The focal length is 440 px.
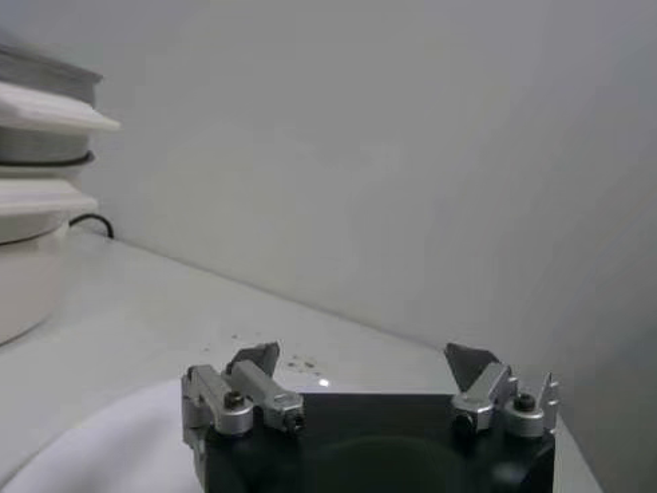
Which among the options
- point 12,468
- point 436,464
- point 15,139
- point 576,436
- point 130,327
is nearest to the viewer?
point 436,464

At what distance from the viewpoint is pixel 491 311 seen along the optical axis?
0.556m

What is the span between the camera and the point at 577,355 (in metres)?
0.543

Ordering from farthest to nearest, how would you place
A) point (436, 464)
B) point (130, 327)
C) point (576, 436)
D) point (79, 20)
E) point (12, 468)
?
point (79, 20) → point (576, 436) → point (130, 327) → point (12, 468) → point (436, 464)

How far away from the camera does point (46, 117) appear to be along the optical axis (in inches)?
10.50

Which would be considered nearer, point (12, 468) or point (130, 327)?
point (12, 468)

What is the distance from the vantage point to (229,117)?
0.587m

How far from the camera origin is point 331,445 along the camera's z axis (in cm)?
13.7

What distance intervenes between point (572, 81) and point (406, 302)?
1.074 feet

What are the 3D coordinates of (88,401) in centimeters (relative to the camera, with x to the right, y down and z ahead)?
(-17.4, 11.2, 32.2)

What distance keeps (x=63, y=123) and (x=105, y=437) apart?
0.196 m

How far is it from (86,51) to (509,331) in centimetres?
68.8

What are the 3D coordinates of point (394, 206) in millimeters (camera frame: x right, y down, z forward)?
(84, -50, 559)

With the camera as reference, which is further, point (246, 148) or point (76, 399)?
point (246, 148)

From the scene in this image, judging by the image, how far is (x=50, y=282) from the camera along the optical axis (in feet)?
1.242

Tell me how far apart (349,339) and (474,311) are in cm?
16.7

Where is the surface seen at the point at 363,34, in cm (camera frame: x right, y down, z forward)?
(4.2, -25.7, 52.9)

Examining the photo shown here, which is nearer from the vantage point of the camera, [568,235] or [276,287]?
[568,235]

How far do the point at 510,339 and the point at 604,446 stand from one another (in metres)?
0.191

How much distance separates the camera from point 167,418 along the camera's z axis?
0.982 feet

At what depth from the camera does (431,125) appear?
0.529 meters

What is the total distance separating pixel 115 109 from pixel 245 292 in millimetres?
316

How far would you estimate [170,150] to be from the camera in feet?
2.015
